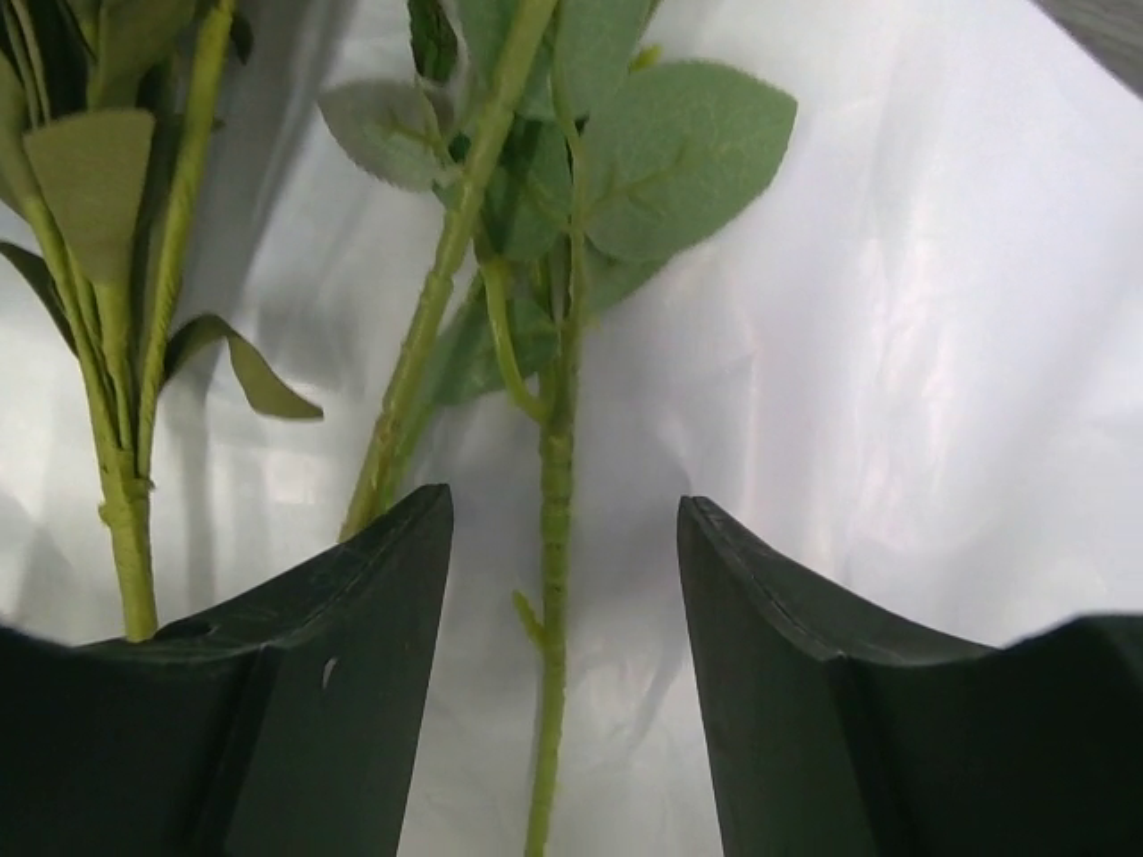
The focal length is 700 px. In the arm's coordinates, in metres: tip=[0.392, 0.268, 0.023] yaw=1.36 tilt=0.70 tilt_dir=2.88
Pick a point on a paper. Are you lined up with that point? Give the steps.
Paper: at (890, 366)
Going straight down, the gripper lands at: (560, 512)
Error right in the image ≈ 0.070 m
Error up in the image ≈ 0.030 m
Image right, in the arm's axes = (cos(yaw), sin(yaw)) = (cos(1.36), sin(1.36)) = (0.209, 0.978)
Image up, in the arm's axes = (-sin(yaw), cos(yaw)) = (-0.978, 0.209)
Move = error right × image right + error up × image up = 0.070 × (0.209, 0.978) + 0.030 × (-0.978, 0.209) = (-0.015, 0.075) m
Target = tip + move = (0.392, 0.268) + (-0.015, 0.075) = (0.377, 0.343) m
Distance to move = √((-0.015)² + 0.075²) = 0.076 m
Lined up (within 0.02 m)? 0.076 ≥ 0.02, so no
